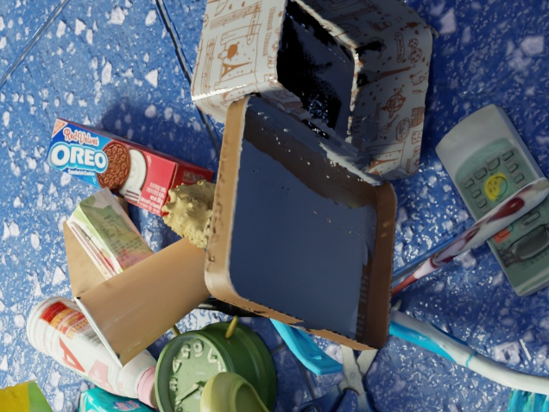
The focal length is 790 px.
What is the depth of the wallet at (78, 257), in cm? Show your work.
Edges: (112, 195), (77, 295)
Real size across the line of sight ≈ 11.8 cm
Size in the image = √((112 - 77)² + (295 - 195)²) = 106 px
Distance = focal length · real size / size in the image = 790 · 11.8 / 106 = 87.9 cm
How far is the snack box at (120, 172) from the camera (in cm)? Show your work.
Edges: (55, 122), (211, 179)
Real size across the line of sight ≈ 17.3 cm
Size in the image = √((211 - 55)² + (179 - 122)²) = 166 px
Distance = focal length · real size / size in the image = 790 · 17.3 / 166 = 82.3 cm
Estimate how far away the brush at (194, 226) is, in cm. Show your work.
Edges: (183, 183), (318, 375)
Real size across the line of sight ≈ 20.1 cm
Size in the image = √((318 - 183)² + (375 - 183)²) = 235 px
Distance = focal length · real size / size in the image = 790 · 20.1 / 235 = 67.6 cm
